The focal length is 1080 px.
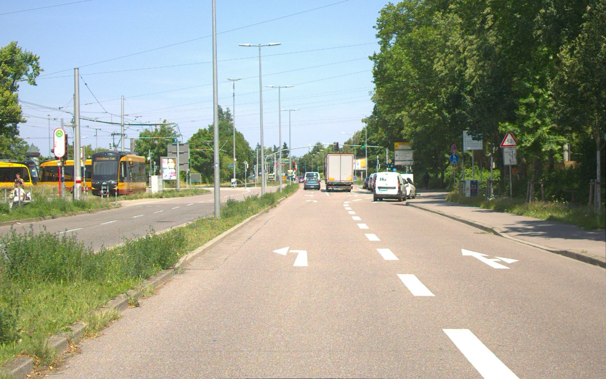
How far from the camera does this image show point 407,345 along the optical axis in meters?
9.75

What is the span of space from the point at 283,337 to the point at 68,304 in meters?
2.56

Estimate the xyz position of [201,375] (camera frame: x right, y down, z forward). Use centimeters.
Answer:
(-76, 144, 829)

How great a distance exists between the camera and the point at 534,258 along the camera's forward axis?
68.1 ft

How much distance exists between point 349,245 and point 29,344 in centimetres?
1555

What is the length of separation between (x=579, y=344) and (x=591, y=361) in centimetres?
73

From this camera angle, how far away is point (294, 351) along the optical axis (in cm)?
943

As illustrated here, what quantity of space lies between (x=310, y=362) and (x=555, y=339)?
2.69 meters

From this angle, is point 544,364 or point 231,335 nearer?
point 544,364

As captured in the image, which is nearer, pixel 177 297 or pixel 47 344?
pixel 47 344

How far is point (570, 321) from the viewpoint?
11486mm

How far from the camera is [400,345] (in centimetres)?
975

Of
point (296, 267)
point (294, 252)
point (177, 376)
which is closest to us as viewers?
point (177, 376)

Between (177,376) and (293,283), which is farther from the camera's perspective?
(293,283)

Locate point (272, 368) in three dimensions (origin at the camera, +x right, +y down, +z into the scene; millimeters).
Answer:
(-225, 1432, 8546)

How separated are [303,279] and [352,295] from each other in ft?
7.13

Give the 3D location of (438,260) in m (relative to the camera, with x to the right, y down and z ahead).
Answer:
(2.54, 1.37, 19.94)

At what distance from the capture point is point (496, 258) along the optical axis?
20741mm

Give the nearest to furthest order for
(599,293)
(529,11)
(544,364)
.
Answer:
(544,364) < (599,293) < (529,11)

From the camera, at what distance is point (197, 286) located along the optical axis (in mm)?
14928

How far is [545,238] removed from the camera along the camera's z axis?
27.2 m

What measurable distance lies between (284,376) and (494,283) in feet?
26.3

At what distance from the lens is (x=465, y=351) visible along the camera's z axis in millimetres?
9351
